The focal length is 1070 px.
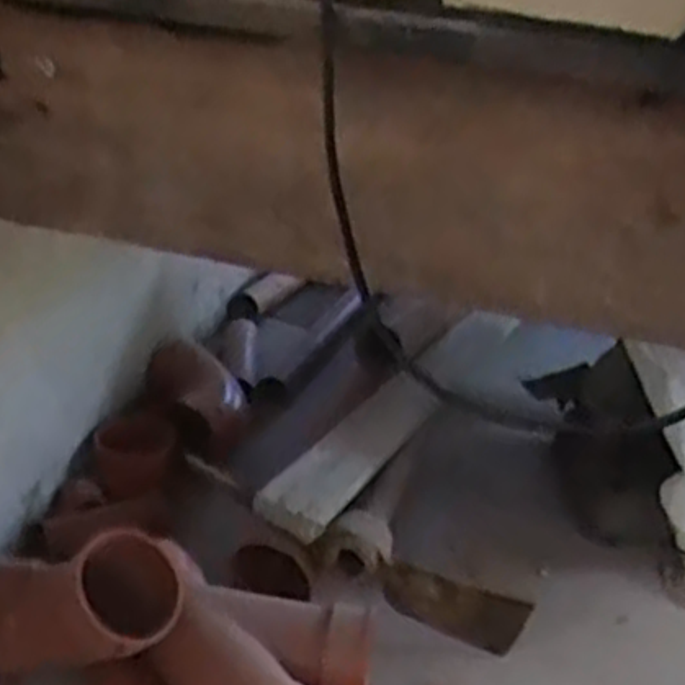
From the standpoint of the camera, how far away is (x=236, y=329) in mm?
1997

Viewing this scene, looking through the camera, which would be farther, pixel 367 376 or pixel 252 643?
pixel 367 376

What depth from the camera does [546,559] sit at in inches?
55.59

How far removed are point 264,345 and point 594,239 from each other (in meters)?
1.400

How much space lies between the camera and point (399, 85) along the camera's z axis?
0.583 meters

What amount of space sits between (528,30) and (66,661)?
2.700 ft

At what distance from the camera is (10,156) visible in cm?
68.3

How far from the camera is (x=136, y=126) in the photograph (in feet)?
2.126

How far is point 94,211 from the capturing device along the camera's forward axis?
68.5 cm

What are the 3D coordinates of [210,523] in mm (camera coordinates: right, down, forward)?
(-162, 222, 1313)

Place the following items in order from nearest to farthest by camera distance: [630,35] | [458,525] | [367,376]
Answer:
[630,35] < [458,525] < [367,376]

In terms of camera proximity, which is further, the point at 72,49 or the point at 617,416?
the point at 617,416

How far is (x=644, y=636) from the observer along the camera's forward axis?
1.333m

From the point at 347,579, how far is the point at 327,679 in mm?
144

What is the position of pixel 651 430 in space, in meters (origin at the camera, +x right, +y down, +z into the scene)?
(0.411, 0.117, 1.439)

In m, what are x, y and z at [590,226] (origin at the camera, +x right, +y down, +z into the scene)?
(0.146, -0.068, 0.631)

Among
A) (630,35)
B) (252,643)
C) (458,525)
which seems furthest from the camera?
(458,525)

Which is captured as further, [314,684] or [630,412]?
[630,412]

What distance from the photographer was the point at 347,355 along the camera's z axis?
1619 mm

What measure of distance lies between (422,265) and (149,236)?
0.177 meters

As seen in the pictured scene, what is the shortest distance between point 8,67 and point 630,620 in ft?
3.415

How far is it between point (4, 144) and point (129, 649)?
555 mm

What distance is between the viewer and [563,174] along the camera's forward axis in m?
0.617
